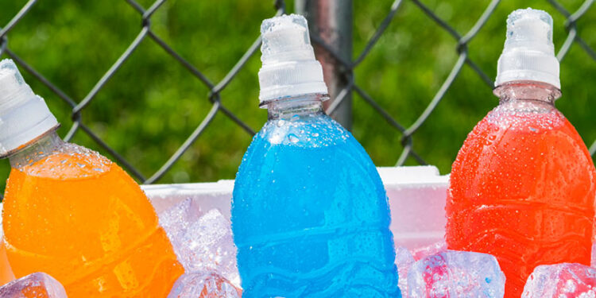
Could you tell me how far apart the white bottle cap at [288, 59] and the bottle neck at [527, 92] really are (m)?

I get 0.151m.

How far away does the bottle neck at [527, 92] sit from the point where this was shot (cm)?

68.5cm from the camera.

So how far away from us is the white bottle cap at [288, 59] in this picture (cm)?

Its depth is about 62.9cm.

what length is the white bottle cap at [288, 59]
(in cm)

Best guess, 4.3cm.

